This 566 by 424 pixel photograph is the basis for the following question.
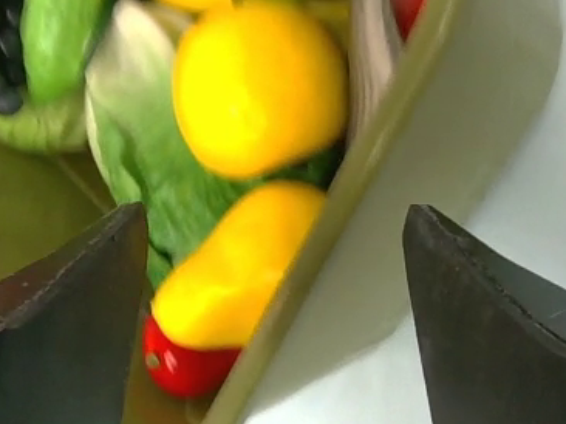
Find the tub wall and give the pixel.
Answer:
(452, 96)

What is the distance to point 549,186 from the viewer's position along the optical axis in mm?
317

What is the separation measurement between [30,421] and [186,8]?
0.946 ft

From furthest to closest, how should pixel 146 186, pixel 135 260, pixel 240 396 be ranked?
pixel 146 186
pixel 240 396
pixel 135 260

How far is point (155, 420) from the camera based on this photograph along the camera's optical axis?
0.269m

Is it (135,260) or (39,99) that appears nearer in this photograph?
(135,260)

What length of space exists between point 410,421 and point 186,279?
7.01 inches

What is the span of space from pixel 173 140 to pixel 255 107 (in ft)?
0.212

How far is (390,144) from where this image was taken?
16.8cm

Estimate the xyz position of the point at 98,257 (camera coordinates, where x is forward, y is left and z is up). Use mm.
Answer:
(108, 34, -8)

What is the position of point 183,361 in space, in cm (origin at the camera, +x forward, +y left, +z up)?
(27.5, 4.6, -6.7)

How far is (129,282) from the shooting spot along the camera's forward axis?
125 mm

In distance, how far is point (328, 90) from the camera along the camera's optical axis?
27.0 centimetres

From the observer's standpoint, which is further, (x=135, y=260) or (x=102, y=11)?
(x=102, y=11)

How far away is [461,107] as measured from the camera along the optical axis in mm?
217

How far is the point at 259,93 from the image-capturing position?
0.266 meters

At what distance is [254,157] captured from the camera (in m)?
0.275

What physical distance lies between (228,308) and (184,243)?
0.056 meters
